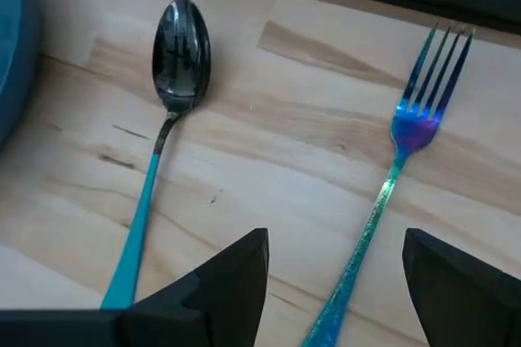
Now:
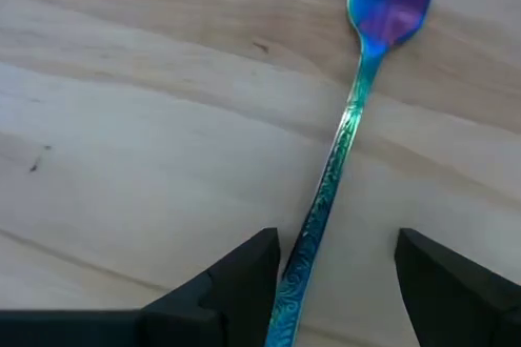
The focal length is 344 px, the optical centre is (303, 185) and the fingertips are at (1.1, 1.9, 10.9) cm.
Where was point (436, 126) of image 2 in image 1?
[438, 196]
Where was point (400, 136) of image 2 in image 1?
[416, 200]
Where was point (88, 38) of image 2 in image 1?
[251, 137]
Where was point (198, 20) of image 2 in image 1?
[308, 130]
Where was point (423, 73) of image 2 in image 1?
[432, 165]
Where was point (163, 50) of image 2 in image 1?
[288, 145]
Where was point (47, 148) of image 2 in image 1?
[221, 191]
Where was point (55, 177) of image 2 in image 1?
[223, 207]
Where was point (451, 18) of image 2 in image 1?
[450, 136]
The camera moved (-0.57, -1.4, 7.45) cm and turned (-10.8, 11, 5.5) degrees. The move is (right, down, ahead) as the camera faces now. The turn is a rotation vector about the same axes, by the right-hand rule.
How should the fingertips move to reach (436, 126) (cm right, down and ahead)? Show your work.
Same point in image 1: (438, 196)
Lens distortion: small
Without the rotation = (438, 196) rotated by (10.8, -11, -5.5) degrees = (365, 122)
Parallax in x = 365 - 436 = -71 px
Pixels from centre = 365 - 303 = 62 px
Depth = (focal length * move right - pixels from centre * move ahead) / parallax = (344 * (-0.57) - 62 * 7.45) / (-71) = (-196.08 - 461.9) / (-71) = -657.98 / (-71) = 9.3 cm
Right of the camera = (x - centre x) * depth / focal length = (436 - 303) * 9.3 / 344 = 3.6 cm
Down from the camera = (y - centre y) * depth / focal length = (126 - 185) * 9.3 / 344 = -1.6 cm
From the fingertips = (right, down, depth) - fingertips = (3.6, -1.6, 9.3) - (1.1, 1.9, 10.9) = (2.5, -3.5, -1.6) cm
Between the fingers? no
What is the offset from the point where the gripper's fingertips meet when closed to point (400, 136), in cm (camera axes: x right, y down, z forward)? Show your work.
Same point in image 1: (416, 200)
Lens distortion: small
Without the rotation = (416, 200) rotated by (10.8, -11, -5.5) degrees = (345, 128)
Parallax in x = 345 - 400 = -55 px
Pixels from centre = 345 - 303 = 42 px
Depth = (focal length * move right - pixels from centre * move ahead) / parallax = (344 * (-0.57) - 42 * 7.45) / (-55) = (-196.08 - 312.9) / (-55) = -508.98 / (-55) = 9.3 cm
Right of the camera = (x - centre x) * depth / focal length = (400 - 303) * 9.3 / 344 = 2.6 cm
Down from the camera = (y - centre y) * depth / focal length = (136 - 185) * 9.3 / 344 = -1.3 cm
From the fingertips = (right, down, depth) - fingertips = (2.6, -1.3, 9.3) - (1.1, 1.9, 10.9) = (1.5, -3.2, -1.6) cm
Between the fingers? no
